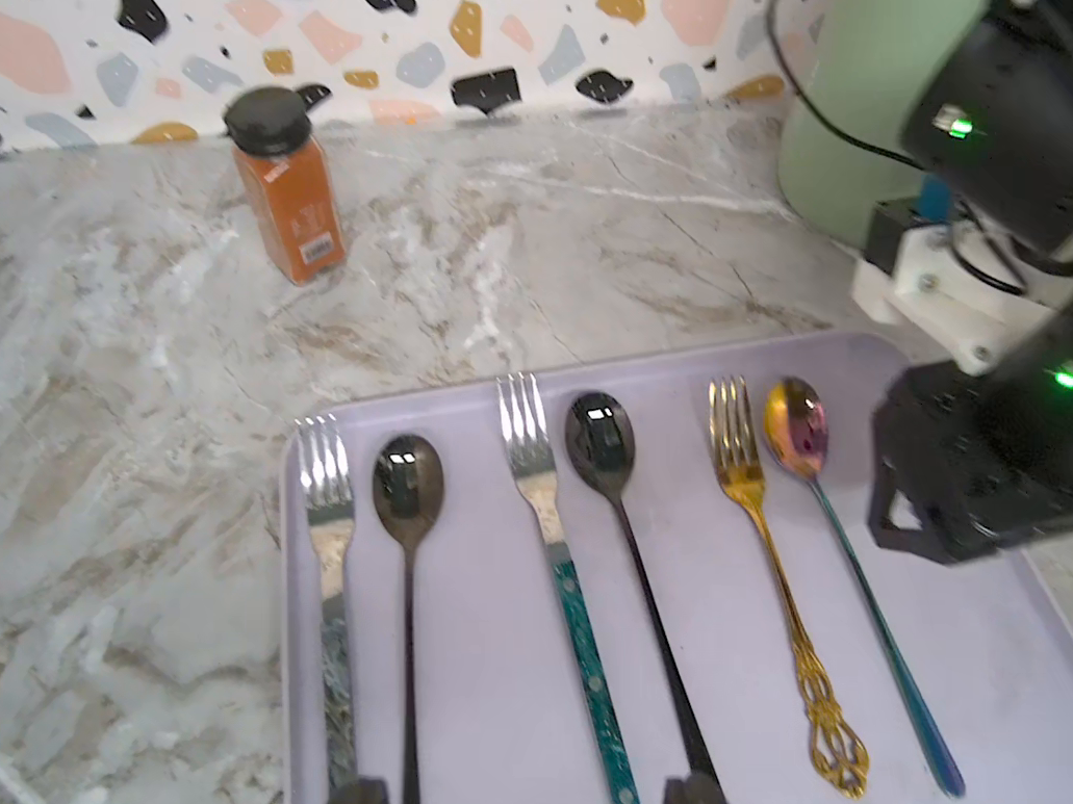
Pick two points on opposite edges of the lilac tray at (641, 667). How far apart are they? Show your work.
Actual span ≈ 35.1 cm
Edges: (356, 712), (1053, 604)
Span in the image = √((1053 − 356)² + (712 − 604)²) = 705 px
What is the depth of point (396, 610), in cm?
34.1
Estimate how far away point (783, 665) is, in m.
0.337
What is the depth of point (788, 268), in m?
0.479
